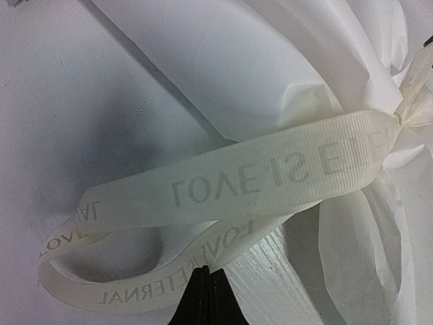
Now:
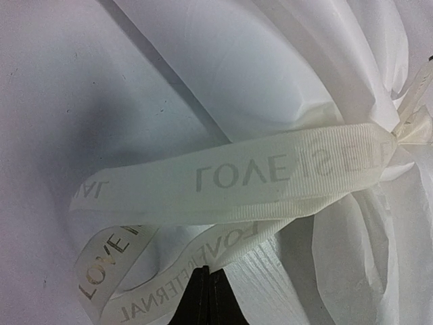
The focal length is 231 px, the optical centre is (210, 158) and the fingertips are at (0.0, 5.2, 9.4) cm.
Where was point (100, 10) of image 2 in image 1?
[87, 16]
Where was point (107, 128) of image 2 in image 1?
[90, 132]
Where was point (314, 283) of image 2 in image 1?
[322, 281]
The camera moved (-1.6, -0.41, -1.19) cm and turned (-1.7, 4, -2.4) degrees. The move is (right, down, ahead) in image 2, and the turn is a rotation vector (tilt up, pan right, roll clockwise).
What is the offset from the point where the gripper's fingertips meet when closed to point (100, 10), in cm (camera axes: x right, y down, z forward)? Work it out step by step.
Same point in image 1: (87, 16)
Lens distortion: too large to triangulate
Depth ≈ 13.7 cm
Right of the camera ≈ -8.4 cm
Down from the camera ≈ -11.3 cm
Offset = (right, down, depth) - fingertips = (-8.4, -11.3, 13.7) - (0.0, 5.2, 9.4) = (-8.4, -16.5, 4.3) cm
Between the fingers? no
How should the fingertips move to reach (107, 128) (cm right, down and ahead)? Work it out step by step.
Same point in image 1: (90, 132)
Lens distortion: too large to triangulate
Depth ≈ 13.1 cm
Right of the camera ≈ -6.4 cm
Down from the camera ≈ -1.8 cm
Offset = (right, down, depth) - fingertips = (-6.4, -1.8, 13.1) - (0.0, 5.2, 9.4) = (-6.4, -7.0, 3.7) cm
Between the fingers? no
